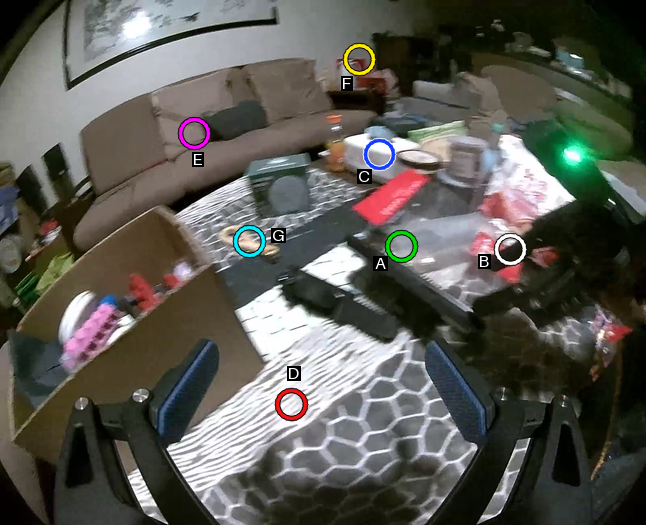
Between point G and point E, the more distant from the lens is point E.
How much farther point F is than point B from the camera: 1566 millimetres.
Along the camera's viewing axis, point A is 342 millimetres out.
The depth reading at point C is 521 millimetres.
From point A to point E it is 1411 millimetres.
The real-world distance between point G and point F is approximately 2442 millimetres.
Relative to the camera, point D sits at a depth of 222 millimetres.
